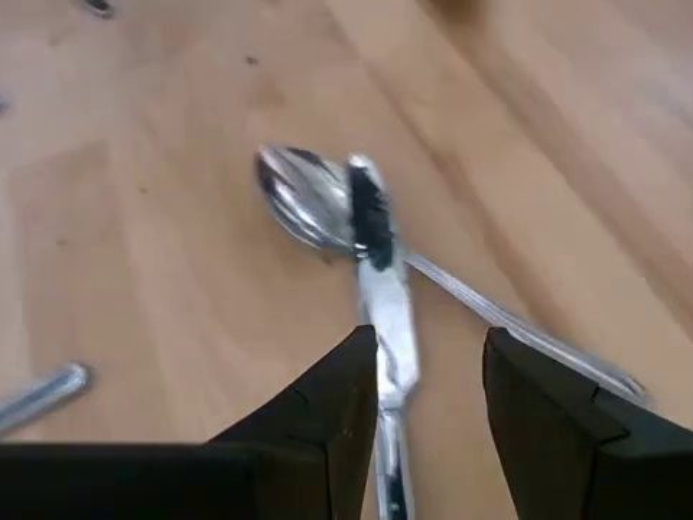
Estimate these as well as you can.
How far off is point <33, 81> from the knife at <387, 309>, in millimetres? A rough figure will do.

254 millimetres

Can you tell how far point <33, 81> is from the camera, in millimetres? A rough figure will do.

287 millimetres

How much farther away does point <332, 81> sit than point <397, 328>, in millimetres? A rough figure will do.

80 millimetres

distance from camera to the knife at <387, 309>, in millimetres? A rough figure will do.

177 millimetres

